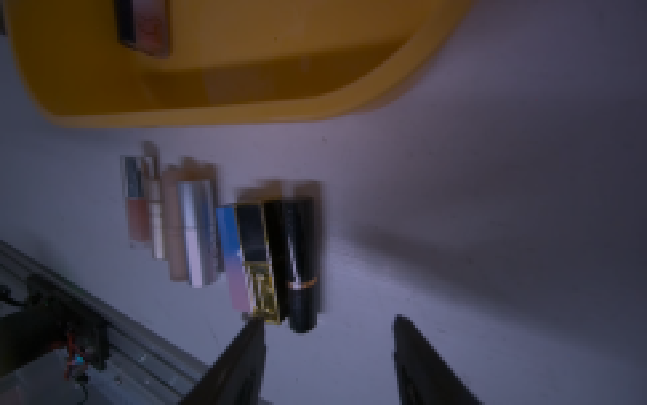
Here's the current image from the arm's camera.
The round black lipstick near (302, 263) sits 4.5 cm from the gripper's fingertips.
